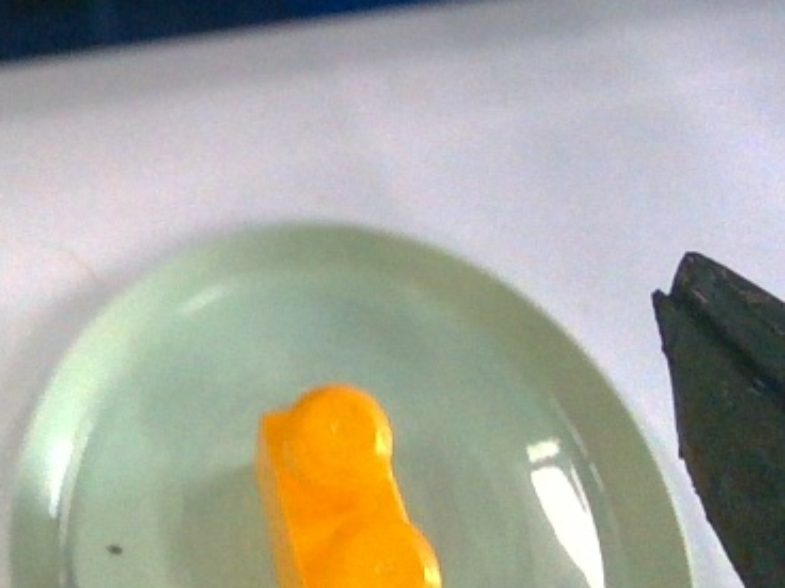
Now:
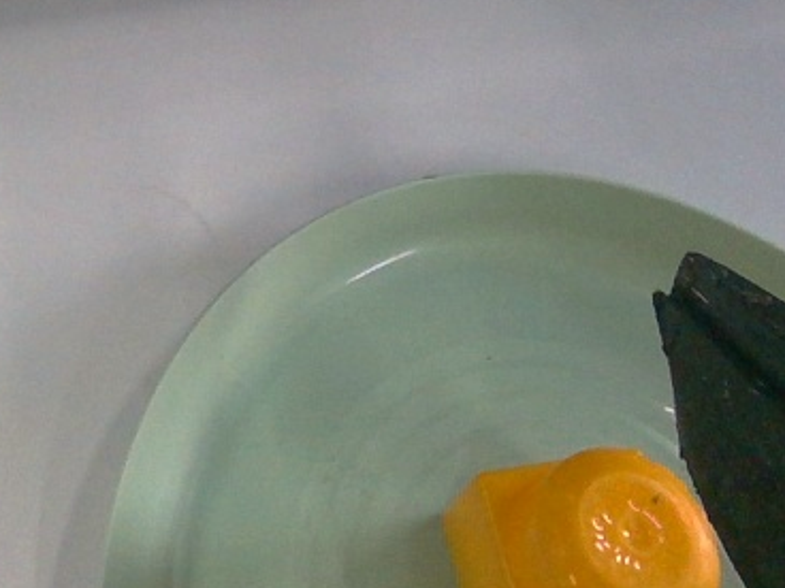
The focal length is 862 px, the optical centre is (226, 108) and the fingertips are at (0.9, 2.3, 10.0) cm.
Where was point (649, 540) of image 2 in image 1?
[348, 432]
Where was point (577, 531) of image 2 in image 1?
[310, 435]
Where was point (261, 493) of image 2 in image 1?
[126, 460]
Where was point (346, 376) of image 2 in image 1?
[190, 374]
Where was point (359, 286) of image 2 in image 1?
[201, 310]
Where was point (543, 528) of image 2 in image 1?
[294, 438]
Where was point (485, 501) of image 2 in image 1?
[267, 435]
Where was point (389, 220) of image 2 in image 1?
[225, 262]
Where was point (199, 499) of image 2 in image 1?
[80, 467]
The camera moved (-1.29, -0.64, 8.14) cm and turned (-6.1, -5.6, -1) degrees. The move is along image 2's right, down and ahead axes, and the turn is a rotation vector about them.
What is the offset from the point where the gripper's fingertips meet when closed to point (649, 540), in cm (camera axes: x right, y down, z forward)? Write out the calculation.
Match in image 1: (348, 432)
Lens distortion: small
Corrected for the turn = (348, 432) rotated by (6.1, 5.6, 1) degrees = (425, 338)
Disparity in x = 425 - 649 = -224 px
Pixels from centre = 425 - 226 = 199 px
Depth = (focal length * move right - pixels from centre * move ahead) / disparity = (862 * (-1.29) - 199 * 8.14) / (-224) = (-1111.98 - 1619.86) / (-224) = -2731.84 / (-224) = 12.2 cm
Right of the camera = (x - centre x) * depth / focal length = (649 - 226) * 12.2 / 862 = 6.0 cm
Down from the camera = (y - centre y) * depth / focal length = (540 - 108) * 12.2 / 862 = 6.1 cm
Offset = (right, down, depth) - fingertips = (6.0, 6.1, 12.2) - (0.9, 2.3, 10.0) = (5.1, 3.8, 2.2) cm
Would the fingertips close on that exact spot? no
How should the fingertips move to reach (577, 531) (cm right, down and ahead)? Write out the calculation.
Match in image 1: (310, 435)
Lens distortion: small
Corrected for the turn = (310, 435) rotated by (6.1, 5.6, 1) degrees = (387, 339)
Disparity in y = 339 - 531 = -192 px
Pixels from centre = 339 - 108 = 231 px
Depth = (focal length * move down - pixels from centre * move ahead) / disparity = (862 * (-0.64) - 231 * 8.14) / (-192) = (-551.68 - 1880.34) / (-192) = -2432.02 / (-192) = 12.7 cm
Right of the camera = (x - centre x) * depth / focal length = (577 - 226) * 12.7 / 862 = 5.2 cm
Down from the camera = (y - centre y) * depth / focal length = (531 - 108) * 12.7 / 862 = 6.2 cm
Offset = (right, down, depth) - fingertips = (5.2, 6.2, 12.7) - (0.9, 2.3, 10.0) = (4.3, 3.9, 2.7) cm
Would the fingertips close on that exact spot? no
